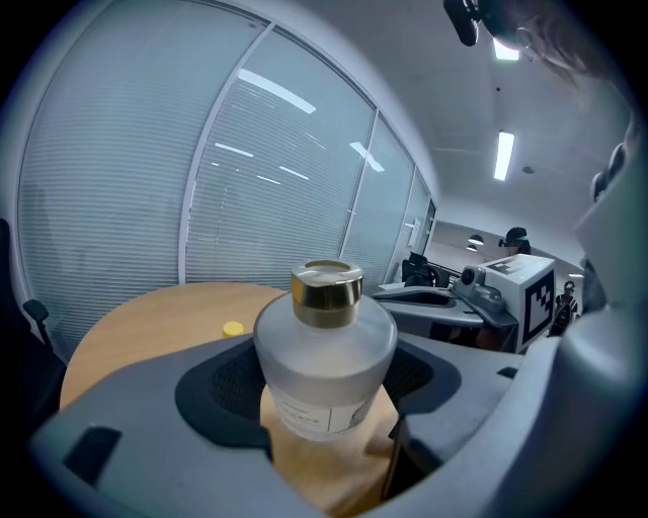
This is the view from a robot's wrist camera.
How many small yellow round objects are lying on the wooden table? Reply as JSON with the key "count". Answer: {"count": 1}
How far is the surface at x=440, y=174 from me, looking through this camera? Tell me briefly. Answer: The surface at x=440, y=174 sits 2.6 metres from the camera.
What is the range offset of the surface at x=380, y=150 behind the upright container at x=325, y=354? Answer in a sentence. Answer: The distance from the camera to the surface at x=380, y=150 exceeds that to the upright container at x=325, y=354 by 1.2 metres.
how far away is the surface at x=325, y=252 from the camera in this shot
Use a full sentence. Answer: The camera's distance to the surface at x=325, y=252 comes out to 1.2 metres.
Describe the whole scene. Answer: A wide-angle view of an indoor room shows a grey gripper at a round wooden table, with a frosted bottle with a gold cap between its jaws. Behind the table are glass partitions with horizontal blinds, and a dark chair stands on the left. On the right, part of a person is visible, along with another grey device and a white box bearing a black-and-white square marker.
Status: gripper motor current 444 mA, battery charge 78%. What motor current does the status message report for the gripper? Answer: The reported gripper motor current is 444 mA.
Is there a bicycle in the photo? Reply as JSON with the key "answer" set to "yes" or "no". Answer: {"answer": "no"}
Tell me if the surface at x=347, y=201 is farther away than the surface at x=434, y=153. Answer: No.
